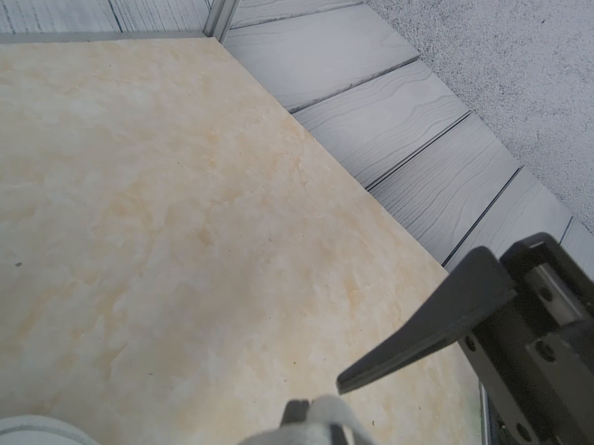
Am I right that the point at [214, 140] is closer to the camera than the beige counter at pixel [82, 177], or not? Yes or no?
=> no
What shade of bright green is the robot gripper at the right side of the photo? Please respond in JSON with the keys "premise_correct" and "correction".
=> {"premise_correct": false, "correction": "The gripper is not bright green; it is dark grey or black."}
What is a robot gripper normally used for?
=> A robot gripper is normally used for grasping and moving objects.
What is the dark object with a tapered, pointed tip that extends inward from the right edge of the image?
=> A robot gripper finger
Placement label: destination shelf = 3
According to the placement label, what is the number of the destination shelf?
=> The destination shelf is number 3.
